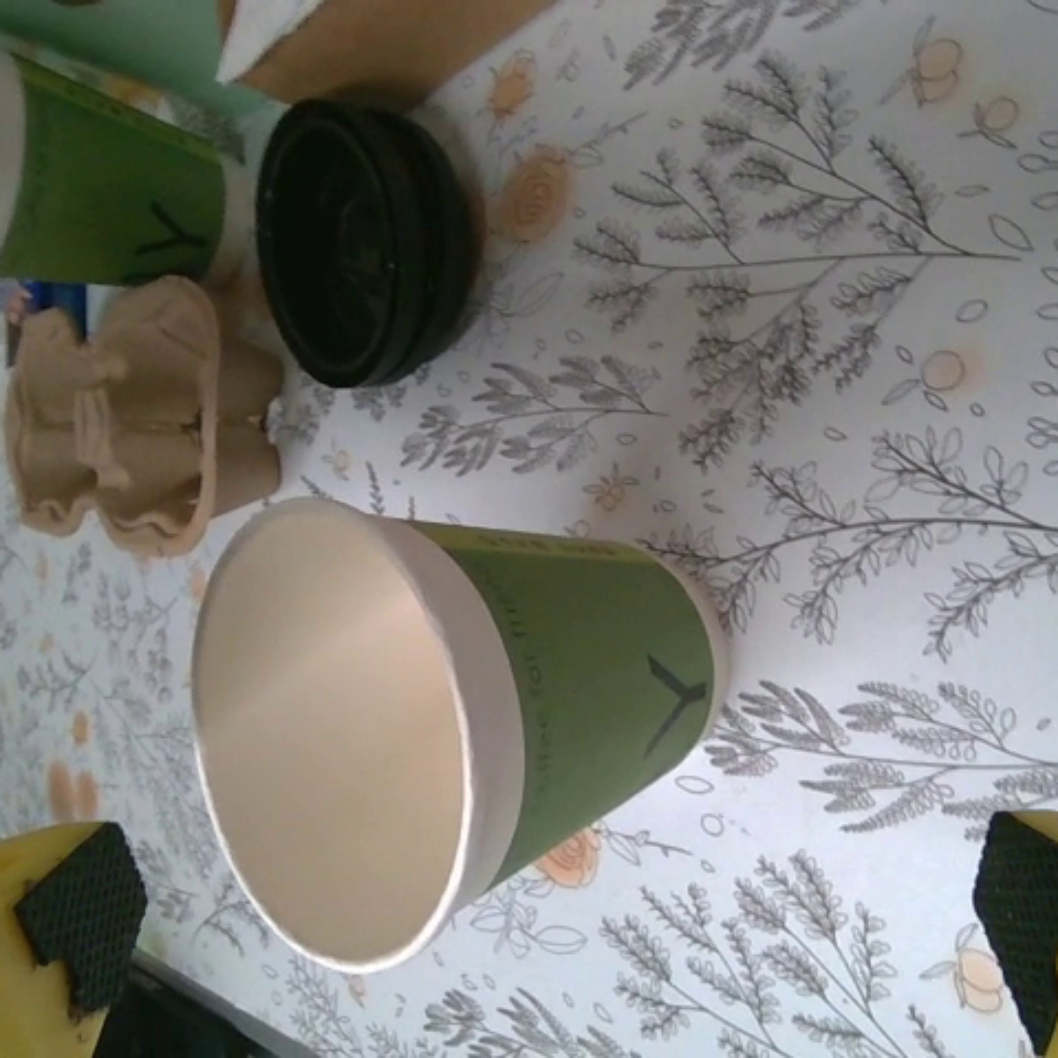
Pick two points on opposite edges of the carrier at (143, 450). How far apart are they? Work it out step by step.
True size ≈ 10.7 cm
Endpoints: (143, 287), (143, 556)
Apparent size = 556 - 287 = 269 px
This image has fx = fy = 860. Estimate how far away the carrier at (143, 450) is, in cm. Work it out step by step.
Depth = focal length * true size / apparent size = 860 * 10.7 / 269 = 34.2 cm
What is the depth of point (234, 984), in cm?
39.4
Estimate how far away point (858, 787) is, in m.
0.205
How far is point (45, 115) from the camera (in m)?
0.299
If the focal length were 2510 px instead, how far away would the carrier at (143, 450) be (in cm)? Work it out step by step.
Depth = focal length * true size / apparent size = 2510 * 10.7 / 269 = 99.8 cm
